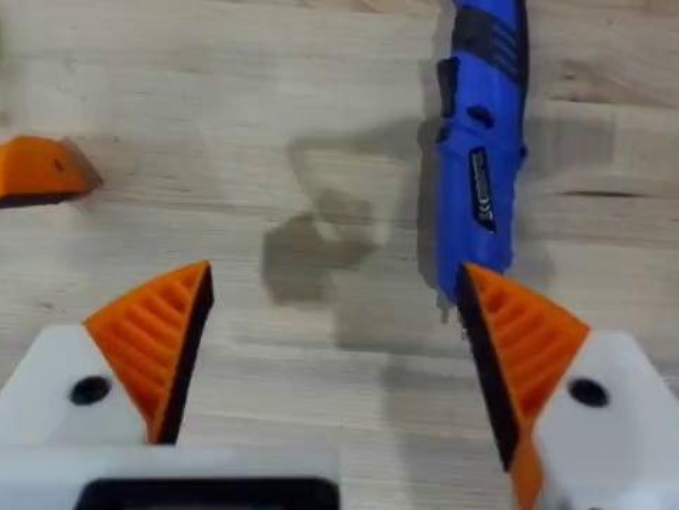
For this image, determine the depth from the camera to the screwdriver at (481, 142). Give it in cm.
Approx. 30.5 centimeters
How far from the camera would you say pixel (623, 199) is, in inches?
Approx. 13.9 inches
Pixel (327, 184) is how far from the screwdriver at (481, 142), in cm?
Approx. 10.4 centimeters
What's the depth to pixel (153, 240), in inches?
Approx. 14.1 inches
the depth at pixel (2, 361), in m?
Approx. 0.373 meters
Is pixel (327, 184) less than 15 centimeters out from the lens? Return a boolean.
False
